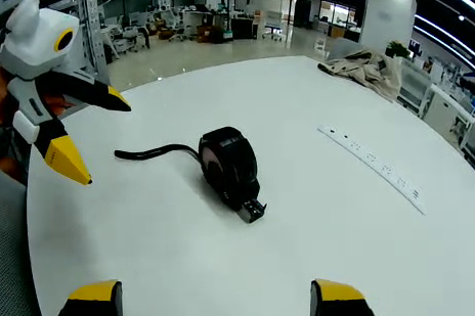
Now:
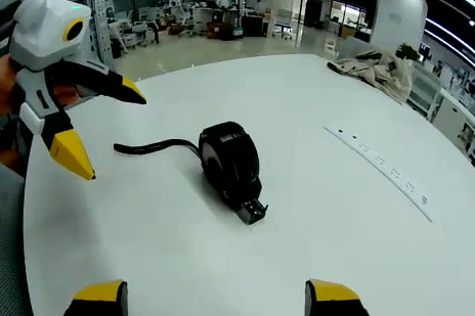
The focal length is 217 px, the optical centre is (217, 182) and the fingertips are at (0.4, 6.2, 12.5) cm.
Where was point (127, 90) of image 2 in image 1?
[114, 99]
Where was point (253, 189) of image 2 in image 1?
[252, 190]
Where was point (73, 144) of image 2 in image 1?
[69, 150]
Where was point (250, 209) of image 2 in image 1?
[249, 208]
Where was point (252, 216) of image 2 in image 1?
[252, 215]
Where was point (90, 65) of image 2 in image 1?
[77, 76]
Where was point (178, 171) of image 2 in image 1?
[178, 175]
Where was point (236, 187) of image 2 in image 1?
[236, 188]
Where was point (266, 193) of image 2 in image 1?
[264, 194]
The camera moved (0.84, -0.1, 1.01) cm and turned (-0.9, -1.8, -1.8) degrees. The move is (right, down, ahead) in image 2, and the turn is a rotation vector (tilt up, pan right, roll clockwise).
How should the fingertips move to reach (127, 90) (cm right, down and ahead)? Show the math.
Match in image 1: (114, 99)
Lens distortion: too large to triangulate
Depth by eye ~ 23.9 cm
Right of the camera ~ -11.4 cm
Down from the camera ~ -11.6 cm
Offset = (right, down, depth) - fingertips = (-11.4, -11.6, 23.9) - (0.4, 6.2, 12.5) = (-11.8, -17.8, 11.4) cm
Between the fingers? no
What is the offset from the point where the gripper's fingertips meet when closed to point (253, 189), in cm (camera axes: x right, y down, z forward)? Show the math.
Match in image 1: (252, 190)
Lens distortion: small
Corrected for the turn = (252, 190) rotated by (0.9, 1.8, 1.8) degrees = (259, 188)
Shift in x = 259 - 253 = 6 px, too small to triangulate
Depth by eye ~ 25.0 cm
Right of the camera = (x - centre x) * depth / focal length = (253 - 217) * 25.0 / 217 = 4.1 cm
Down from the camera = (y - centre y) * depth / focal length = (189 - 182) * 25.0 / 217 = 0.8 cm
Offset = (right, down, depth) - fingertips = (4.1, 0.8, 25.0) - (0.4, 6.2, 12.5) = (3.7, -5.4, 12.5) cm
Between the fingers? no
